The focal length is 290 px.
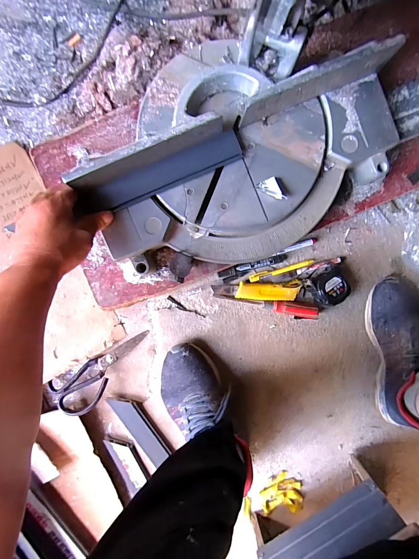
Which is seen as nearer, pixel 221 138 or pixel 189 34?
pixel 221 138

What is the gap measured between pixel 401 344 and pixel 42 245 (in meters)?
0.588

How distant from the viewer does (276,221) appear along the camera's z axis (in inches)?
17.30

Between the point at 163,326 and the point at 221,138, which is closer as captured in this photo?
the point at 221,138

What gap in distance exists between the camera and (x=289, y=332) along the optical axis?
568mm

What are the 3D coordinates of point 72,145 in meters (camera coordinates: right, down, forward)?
(-0.236, -0.230, 0.492)

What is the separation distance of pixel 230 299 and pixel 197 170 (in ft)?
0.797

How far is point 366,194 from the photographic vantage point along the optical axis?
0.512m

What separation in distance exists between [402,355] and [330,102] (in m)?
0.437

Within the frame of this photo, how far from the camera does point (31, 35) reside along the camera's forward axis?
49.4 centimetres

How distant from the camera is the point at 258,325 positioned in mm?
561

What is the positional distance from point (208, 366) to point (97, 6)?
0.652 metres

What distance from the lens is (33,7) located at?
49.0cm

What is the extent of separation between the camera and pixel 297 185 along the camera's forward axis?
1.422ft

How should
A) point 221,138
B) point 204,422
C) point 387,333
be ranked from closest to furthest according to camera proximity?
point 221,138, point 204,422, point 387,333

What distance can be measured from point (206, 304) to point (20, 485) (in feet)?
1.216

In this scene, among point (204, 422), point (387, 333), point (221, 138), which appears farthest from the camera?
point (387, 333)

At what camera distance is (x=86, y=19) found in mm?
484

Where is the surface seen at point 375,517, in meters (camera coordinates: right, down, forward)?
(0.266, 0.381, 0.458)

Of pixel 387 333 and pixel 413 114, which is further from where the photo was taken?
pixel 387 333

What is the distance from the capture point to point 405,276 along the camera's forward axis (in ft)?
1.876

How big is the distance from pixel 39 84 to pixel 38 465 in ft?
2.312

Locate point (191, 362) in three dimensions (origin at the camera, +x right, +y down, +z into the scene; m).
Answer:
(-0.032, 0.149, 0.516)
